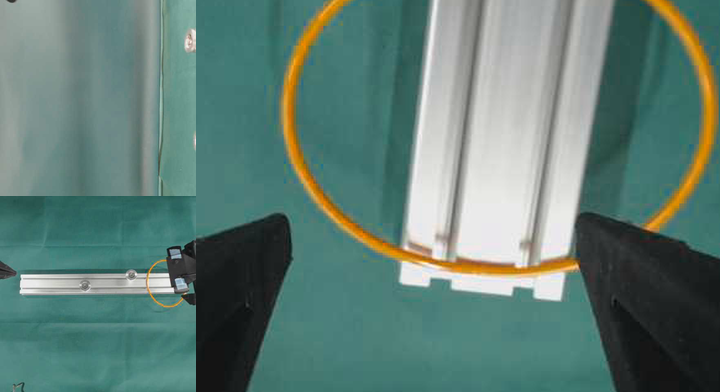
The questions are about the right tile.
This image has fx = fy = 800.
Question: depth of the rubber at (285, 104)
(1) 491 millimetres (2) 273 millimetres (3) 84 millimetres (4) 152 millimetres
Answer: 2

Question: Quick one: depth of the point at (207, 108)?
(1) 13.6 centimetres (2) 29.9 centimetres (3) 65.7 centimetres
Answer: 2

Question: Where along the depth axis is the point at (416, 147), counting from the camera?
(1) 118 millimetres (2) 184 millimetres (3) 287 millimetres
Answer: 3

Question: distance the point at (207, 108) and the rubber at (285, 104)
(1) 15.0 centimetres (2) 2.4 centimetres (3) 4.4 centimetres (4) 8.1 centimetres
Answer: 3

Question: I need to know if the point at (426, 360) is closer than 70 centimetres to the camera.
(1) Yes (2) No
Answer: 1

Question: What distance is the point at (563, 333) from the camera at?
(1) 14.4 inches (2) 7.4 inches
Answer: 1

